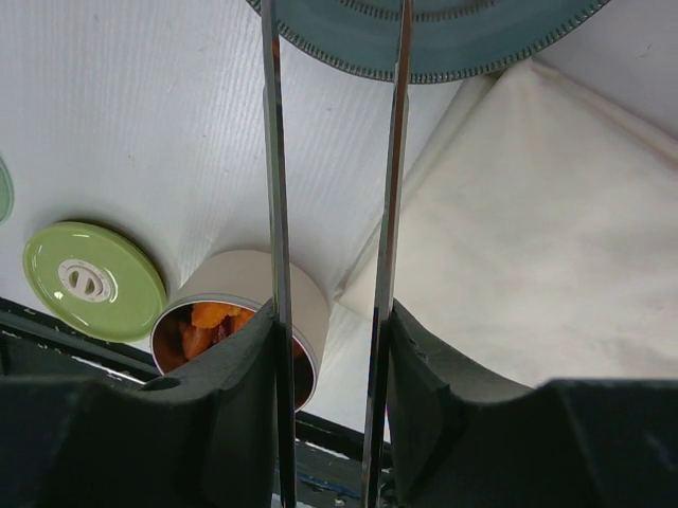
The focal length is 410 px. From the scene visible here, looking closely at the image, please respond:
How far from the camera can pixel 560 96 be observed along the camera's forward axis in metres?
0.20

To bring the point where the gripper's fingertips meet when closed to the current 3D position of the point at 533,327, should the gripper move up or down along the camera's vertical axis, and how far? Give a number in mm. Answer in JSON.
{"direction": "down", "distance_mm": 33}

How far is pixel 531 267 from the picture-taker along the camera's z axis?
260mm

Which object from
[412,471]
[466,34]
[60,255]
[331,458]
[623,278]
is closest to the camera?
[412,471]

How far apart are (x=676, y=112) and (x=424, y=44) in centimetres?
13.9

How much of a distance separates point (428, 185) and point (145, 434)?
21.7cm

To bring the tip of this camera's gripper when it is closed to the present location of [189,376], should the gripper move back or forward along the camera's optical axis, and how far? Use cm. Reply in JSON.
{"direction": "back", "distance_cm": 7.2}

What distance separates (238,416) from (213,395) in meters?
0.01

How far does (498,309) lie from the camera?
0.28 meters

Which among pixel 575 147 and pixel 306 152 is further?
pixel 306 152

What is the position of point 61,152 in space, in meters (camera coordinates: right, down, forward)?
(-0.190, -0.070, 0.280)

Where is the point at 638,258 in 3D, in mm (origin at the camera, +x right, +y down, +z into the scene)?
(175, 2, 240)

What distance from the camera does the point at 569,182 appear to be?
0.22 meters

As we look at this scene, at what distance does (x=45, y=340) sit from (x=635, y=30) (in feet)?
1.69

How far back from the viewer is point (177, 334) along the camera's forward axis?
0.30 metres

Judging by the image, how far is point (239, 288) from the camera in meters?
0.26

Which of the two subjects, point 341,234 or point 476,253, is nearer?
point 476,253

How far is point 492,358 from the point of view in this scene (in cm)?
30.4

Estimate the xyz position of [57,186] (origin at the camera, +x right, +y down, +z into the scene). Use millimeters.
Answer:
(-203, -50, 296)

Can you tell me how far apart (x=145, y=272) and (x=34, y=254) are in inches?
3.66

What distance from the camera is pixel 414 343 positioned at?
0.318 feet

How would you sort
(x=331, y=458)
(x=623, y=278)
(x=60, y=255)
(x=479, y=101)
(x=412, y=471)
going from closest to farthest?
(x=412, y=471) → (x=479, y=101) → (x=623, y=278) → (x=60, y=255) → (x=331, y=458)

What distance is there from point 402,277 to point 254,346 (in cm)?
19.2

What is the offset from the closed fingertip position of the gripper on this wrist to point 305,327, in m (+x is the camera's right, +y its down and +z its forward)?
(-0.019, 0.029, 0.115)

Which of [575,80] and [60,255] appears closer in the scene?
[575,80]

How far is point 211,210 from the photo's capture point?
0.29 m

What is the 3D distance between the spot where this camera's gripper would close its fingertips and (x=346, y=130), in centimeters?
13.2
